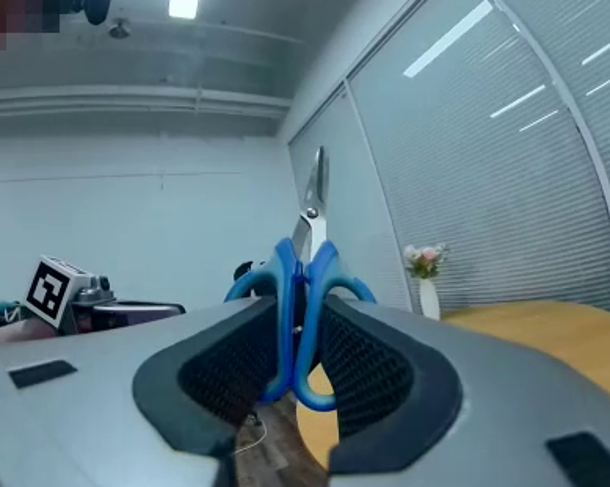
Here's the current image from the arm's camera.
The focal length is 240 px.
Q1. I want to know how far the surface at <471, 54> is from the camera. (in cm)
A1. roughly 75.5cm

